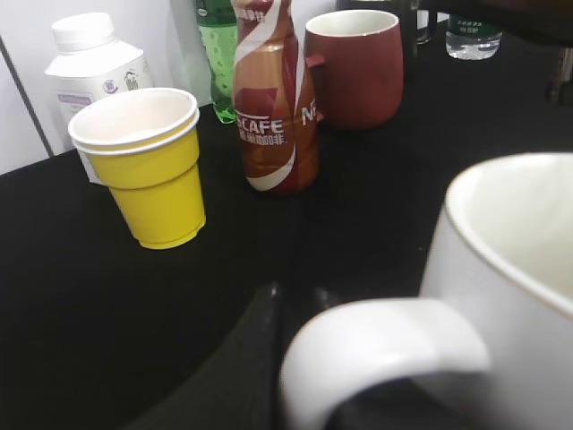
Query: Determine whether the Nescafe bottle is located at a distance greater than 50 cm from the camera.
Result: No.
Query: At which pixel can you see a dark red mug, and how far away, in centimetres?
Result: (359,63), 34.2 cm
Query: please estimate depth for the surface at (396,42)
[centimetres]
Result: 35.2
Query: Is a white milk bottle visible?
Result: Yes.
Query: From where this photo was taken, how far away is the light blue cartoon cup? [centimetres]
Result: Light blue cartoon cup not found.
Query: How far does the camera sit from the surface at (46,176)? [centimetres]
Result: 35.6
Query: how far away is the yellow cup from the camera in this shot
[centimetres]
Result: 23.6
